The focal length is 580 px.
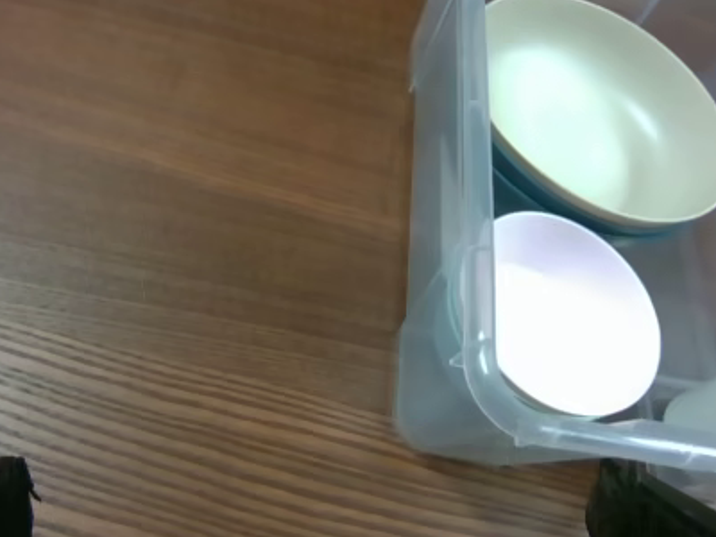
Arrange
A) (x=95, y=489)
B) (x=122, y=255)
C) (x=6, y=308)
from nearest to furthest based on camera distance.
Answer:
(x=95, y=489)
(x=6, y=308)
(x=122, y=255)

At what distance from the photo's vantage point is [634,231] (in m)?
0.367

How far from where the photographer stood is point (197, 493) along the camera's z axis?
11.37 inches

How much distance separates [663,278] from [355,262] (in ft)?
0.782

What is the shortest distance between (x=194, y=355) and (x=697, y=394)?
305 millimetres

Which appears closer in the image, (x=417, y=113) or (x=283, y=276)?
(x=283, y=276)

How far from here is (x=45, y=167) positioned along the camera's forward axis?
34.4 cm

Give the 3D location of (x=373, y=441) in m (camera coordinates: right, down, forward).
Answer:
(0.008, 0.098, 0.328)

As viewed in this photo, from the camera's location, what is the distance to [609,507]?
0.092 m

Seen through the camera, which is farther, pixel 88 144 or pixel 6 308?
pixel 88 144

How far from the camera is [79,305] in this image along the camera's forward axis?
313 millimetres

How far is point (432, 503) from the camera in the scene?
0.322m

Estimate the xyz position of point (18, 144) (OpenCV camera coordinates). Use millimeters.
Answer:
(-211, -78, 347)

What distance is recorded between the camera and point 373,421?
334 millimetres

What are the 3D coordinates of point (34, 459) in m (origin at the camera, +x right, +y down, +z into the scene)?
(-0.160, 0.094, 0.273)

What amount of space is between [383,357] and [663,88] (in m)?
0.300

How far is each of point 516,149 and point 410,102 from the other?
13.4 cm

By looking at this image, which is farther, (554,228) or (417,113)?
(417,113)

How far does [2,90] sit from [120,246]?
13.8cm

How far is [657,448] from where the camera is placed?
22.1 cm

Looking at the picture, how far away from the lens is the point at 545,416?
21.7 cm

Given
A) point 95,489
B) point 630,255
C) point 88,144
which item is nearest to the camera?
point 95,489

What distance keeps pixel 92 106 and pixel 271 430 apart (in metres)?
0.242
